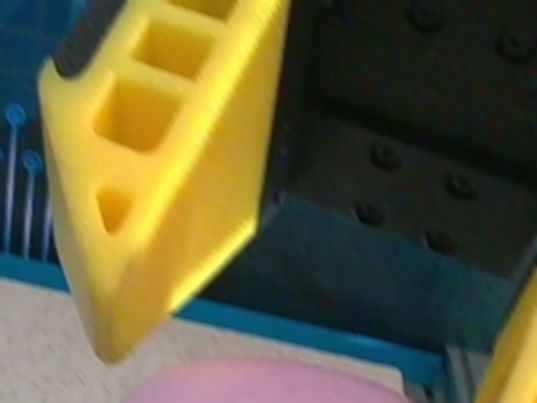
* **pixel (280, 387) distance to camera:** 8.7 cm
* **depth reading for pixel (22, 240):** 74.8 cm
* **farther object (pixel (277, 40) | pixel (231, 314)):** pixel (231, 314)
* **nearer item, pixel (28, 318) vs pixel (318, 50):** pixel (318, 50)
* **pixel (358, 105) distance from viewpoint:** 16.1 cm
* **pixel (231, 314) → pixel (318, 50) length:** 60.3 cm
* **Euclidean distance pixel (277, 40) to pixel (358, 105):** 3.5 cm
